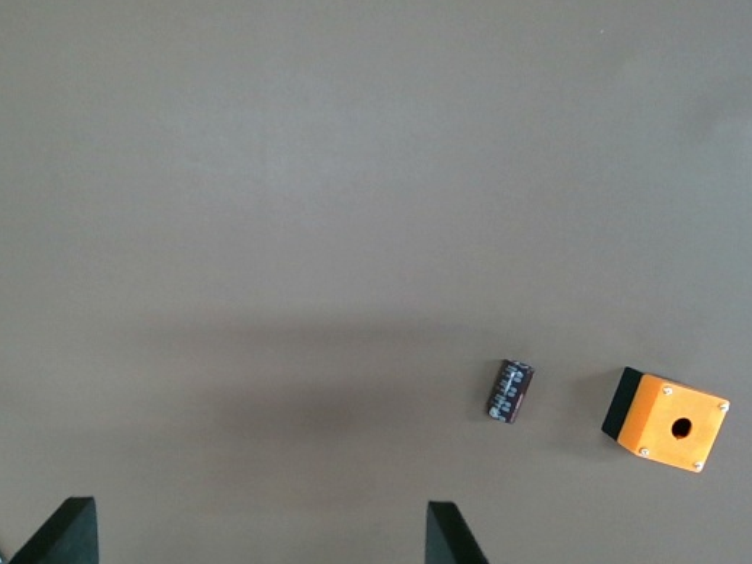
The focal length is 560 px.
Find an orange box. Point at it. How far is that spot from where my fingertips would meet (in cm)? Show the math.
Where the fingertips would meet: at (267, 515), depth: about 16.4 cm
Orange box: at (667, 420), depth: about 54.8 cm
Forward = object depth - fingertip depth = 54.8 - 16.4 = 38.4 cm
Right of the fingertips: about 36.8 cm
Down from the fingertips: about 4.9 cm
Distance = sqrt(forward^2 + right^2 + down^2) = sqrt(38.4^2 + 36.8^2 + 4.9^2) = 53.4 cm
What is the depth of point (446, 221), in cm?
57.2
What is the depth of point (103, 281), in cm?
57.8
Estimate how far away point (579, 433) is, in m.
0.612
